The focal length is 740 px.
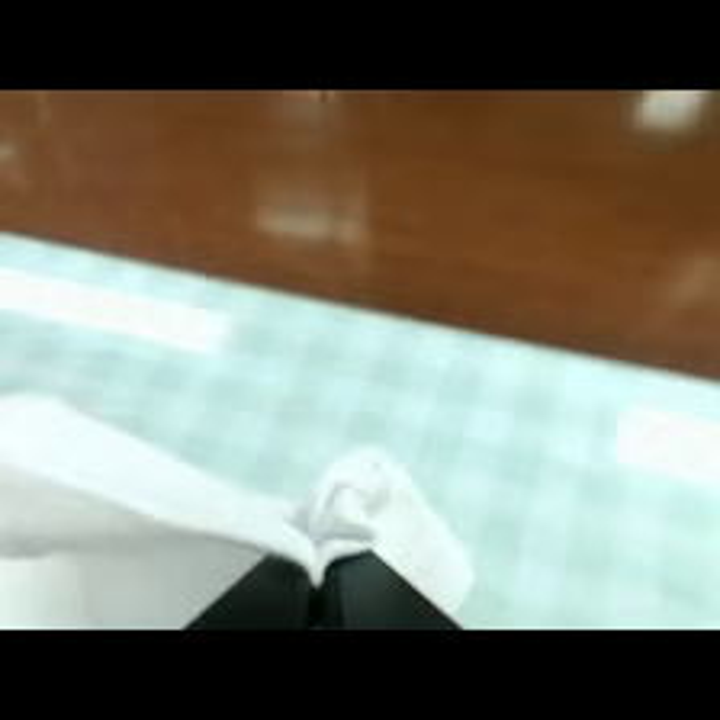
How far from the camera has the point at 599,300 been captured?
32.17 inches

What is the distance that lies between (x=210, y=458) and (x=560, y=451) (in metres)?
0.35

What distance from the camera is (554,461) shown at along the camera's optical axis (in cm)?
72.7

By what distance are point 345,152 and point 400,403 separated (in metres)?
0.33

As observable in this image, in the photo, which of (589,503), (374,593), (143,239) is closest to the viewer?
(374,593)

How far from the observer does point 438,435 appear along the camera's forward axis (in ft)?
2.48

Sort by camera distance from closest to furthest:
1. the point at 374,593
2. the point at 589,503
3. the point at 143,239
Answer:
the point at 374,593, the point at 589,503, the point at 143,239

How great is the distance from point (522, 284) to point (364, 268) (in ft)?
0.61

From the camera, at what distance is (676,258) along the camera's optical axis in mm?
791

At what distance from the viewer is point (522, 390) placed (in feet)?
2.56

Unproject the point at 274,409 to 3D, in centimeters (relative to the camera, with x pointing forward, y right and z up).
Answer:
(79.0, -4.1, -1.1)

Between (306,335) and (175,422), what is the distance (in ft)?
0.59

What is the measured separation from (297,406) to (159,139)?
42.2cm

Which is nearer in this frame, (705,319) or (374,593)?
(374,593)

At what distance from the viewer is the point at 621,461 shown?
2.357 feet

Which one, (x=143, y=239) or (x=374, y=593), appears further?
(x=143, y=239)

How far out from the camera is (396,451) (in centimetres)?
74.7

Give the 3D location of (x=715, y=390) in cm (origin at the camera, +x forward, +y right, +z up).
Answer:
(75.3, 41.0, 1.0)

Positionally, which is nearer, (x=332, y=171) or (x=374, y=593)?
(x=374, y=593)

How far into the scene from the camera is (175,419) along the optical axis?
79.2 centimetres

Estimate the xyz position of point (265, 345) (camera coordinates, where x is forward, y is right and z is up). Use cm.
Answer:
(84.4, -5.4, 6.3)

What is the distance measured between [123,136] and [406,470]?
0.59 meters

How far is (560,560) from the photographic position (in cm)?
66.7
